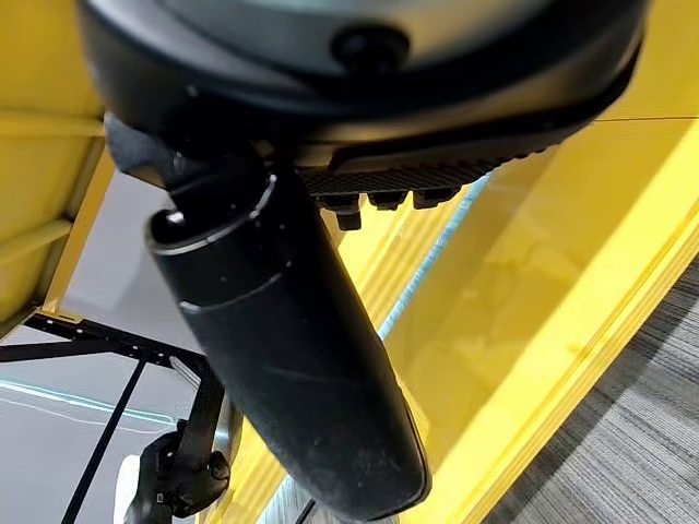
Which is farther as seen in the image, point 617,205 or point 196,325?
point 617,205

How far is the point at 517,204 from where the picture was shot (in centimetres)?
60.1

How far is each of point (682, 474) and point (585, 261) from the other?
0.35 m

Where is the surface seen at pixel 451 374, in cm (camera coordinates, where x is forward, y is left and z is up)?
(61.4, -19.2, -19.2)

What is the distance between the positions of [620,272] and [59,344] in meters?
0.98

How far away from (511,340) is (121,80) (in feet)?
1.92

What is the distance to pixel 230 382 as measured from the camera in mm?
73

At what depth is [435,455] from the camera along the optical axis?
59.5cm

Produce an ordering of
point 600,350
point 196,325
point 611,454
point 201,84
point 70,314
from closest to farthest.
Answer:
point 201,84
point 196,325
point 600,350
point 611,454
point 70,314

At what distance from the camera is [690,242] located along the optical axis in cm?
40.6

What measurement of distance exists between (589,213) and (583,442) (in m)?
0.42

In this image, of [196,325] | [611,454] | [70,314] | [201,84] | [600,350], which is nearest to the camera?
[201,84]

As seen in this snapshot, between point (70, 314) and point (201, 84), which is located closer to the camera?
point (201, 84)

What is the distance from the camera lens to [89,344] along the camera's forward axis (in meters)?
0.71

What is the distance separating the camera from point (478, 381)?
56.4 centimetres

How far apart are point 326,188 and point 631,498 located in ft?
2.41

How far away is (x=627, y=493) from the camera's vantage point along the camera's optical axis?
52.1 centimetres

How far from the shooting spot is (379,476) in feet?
0.27

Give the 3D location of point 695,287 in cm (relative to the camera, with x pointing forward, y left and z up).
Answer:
(53.7, -57.1, -2.6)

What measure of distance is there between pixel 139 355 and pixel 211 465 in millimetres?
479

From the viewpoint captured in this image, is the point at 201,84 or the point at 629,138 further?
the point at 629,138

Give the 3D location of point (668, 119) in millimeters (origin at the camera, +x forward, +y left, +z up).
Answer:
(445, -439, 209)

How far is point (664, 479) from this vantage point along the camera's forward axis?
49.0cm
